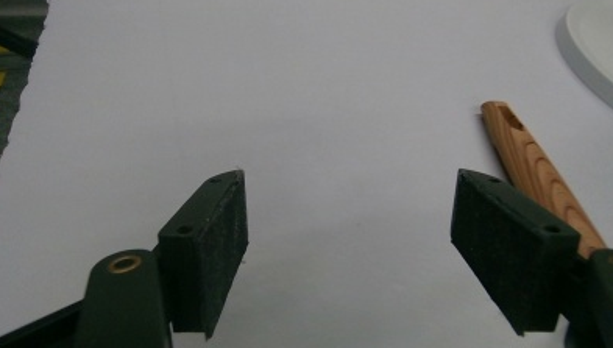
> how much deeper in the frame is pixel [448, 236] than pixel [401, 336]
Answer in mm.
27 mm
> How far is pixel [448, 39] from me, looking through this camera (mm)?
252 mm
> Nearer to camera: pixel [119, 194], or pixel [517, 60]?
Pixel [119, 194]
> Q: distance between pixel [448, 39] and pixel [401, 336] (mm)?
218 mm
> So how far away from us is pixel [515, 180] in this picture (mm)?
166 mm
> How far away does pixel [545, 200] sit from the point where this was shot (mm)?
150 mm
